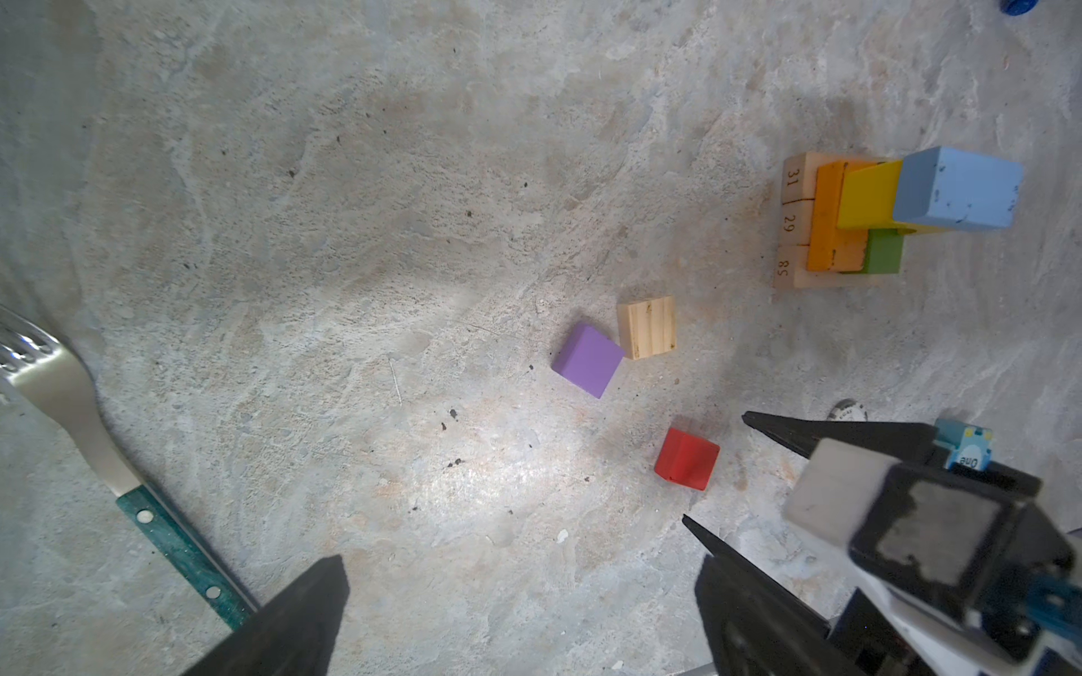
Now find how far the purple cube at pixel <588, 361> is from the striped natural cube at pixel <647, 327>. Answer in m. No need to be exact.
Roughly 0.04 meters

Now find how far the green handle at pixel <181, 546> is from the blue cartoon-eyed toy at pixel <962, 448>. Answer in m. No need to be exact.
Roughly 0.53 meters

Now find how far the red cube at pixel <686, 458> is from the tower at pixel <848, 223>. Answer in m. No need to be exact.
Roughly 0.16 meters

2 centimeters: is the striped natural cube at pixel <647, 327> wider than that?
Yep

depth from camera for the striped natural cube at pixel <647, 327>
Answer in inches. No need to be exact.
Roughly 9 inches

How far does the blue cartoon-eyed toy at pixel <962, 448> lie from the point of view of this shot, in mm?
Roughly 302 millimeters

